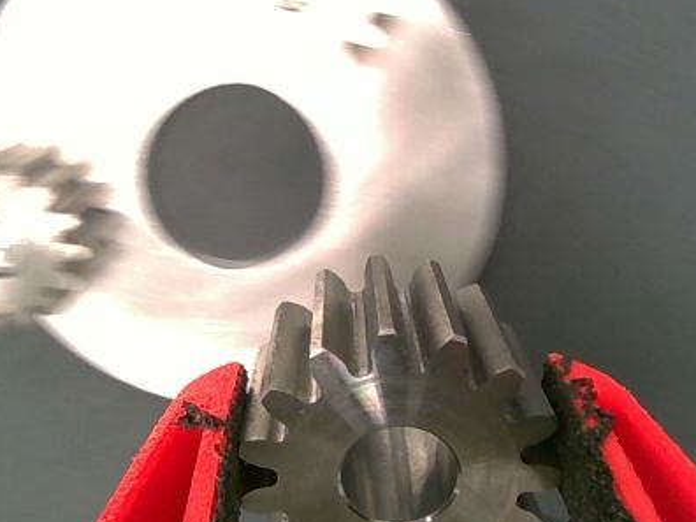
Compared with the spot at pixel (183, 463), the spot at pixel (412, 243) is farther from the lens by 4.0 inches.
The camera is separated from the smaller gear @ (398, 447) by 3.6 inches.
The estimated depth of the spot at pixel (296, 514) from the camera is 3.5 inches.
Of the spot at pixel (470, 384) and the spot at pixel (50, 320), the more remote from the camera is the spot at pixel (50, 320).
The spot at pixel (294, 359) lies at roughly 3.5 inches from the camera.
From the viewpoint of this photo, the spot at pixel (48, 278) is 6.0 inches away.
